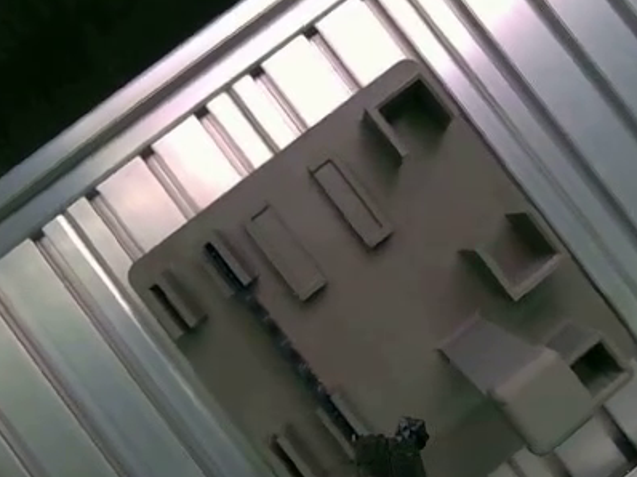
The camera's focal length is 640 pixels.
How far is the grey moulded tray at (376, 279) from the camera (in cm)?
36.5
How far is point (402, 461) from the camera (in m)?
0.14
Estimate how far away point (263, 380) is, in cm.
35.7
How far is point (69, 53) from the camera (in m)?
1.16
